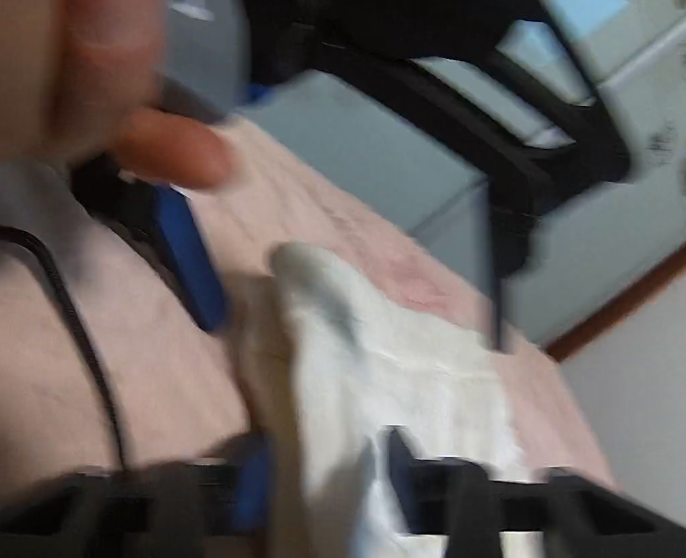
Prompt: Does the point at (455, 554) or the point at (567, 330) sit farther from the camera? Answer in JSON.
Response: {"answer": "point at (567, 330)"}

Prompt: I'd like the distance from the camera to the point at (594, 144). In cm, please. No need to be exact. Answer in JSON.
Response: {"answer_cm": 12}

Prompt: The point at (655, 326) or the point at (177, 488): which one is nearer the camera? Answer in JSON.
Response: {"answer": "point at (177, 488)"}

Prompt: Quick check: how far is the point at (455, 554) from the point at (594, 144)? In cm, please. No need to be exact. Answer in JSON.
Response: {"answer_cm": 11}

Prompt: Let me know the depth of the point at (671, 458). In cm, please. No need to be exact. Answer in JSON.
Response: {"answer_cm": 116}

Prompt: Please tell me the depth of the point at (600, 355) as seen from the camera. In cm, please. No need to be exact. Answer in JSON.
Response: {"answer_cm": 143}

Prompt: Report the point-to-point distance between the point at (671, 458) and the point at (177, 488). In cm, please. No need to be exact. Answer in JSON.
Response: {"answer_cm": 152}

Prompt: If you stretched a string from the point at (655, 326) straight to the point at (600, 355), how long would it be? In cm, please. No need to be exact. Answer in JSON.
Response: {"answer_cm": 20}

